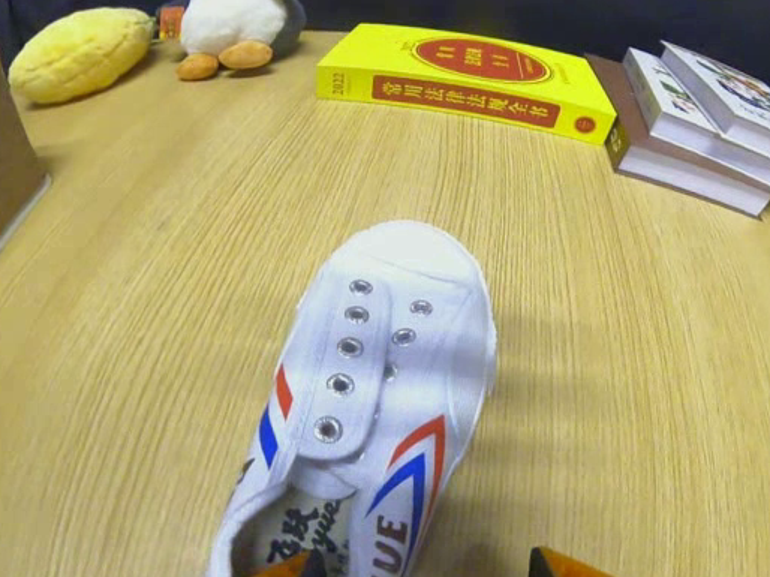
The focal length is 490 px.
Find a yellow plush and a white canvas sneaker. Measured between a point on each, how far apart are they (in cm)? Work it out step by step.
Yellow plush: at (80, 54), depth ~ 30.2 cm
White canvas sneaker: at (364, 403), depth ~ 16.9 cm
Offset in the image plane ~ 49.8 cm
Depth offset = 30.2 - 16.9 = 13.3 cm
Straight-line distance = sqrt(offset in the image plane**2 + depth offset**2) = sqrt(49.8**2 + 13.3**2) = 51.5 cm
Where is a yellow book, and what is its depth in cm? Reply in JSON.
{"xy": [469, 81], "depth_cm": 34.4}
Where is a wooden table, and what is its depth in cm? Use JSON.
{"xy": [724, 403], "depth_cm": 24.5}
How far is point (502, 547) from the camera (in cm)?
19.0
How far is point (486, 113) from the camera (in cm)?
36.9
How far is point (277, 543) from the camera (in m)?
0.15
